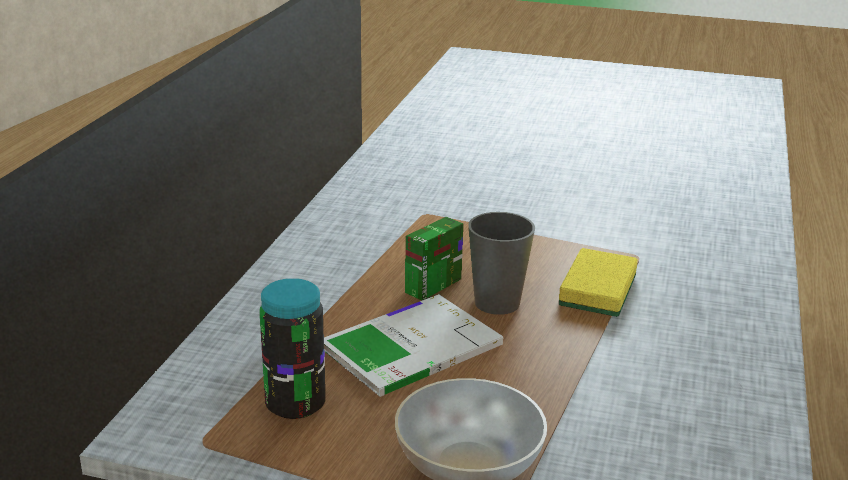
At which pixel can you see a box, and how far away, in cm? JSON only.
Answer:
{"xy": [433, 258], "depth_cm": 126.0}

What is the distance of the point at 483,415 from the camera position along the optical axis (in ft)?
3.40

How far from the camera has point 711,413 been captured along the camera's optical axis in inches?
42.62

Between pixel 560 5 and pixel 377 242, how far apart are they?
14.182 feet

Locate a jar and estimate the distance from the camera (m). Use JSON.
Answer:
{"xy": [292, 348], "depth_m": 1.011}

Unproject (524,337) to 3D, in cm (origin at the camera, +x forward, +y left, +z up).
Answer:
(120.2, -11.6, -11.2)

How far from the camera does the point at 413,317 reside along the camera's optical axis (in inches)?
47.91

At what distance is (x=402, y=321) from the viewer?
120.9 cm

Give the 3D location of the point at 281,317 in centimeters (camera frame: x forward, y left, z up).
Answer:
(99.9, 13.7, -7.4)

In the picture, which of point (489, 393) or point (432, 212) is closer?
point (489, 393)

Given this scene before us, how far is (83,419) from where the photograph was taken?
55.09 inches

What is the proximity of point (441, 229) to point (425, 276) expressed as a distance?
2.39 inches

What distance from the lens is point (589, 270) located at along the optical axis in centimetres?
129.5

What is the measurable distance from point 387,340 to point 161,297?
530mm

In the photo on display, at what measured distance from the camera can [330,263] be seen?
1359mm

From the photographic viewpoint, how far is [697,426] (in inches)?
41.83

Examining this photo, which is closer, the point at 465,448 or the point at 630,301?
the point at 465,448

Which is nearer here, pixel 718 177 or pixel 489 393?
pixel 489 393

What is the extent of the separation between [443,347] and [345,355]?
0.359 ft
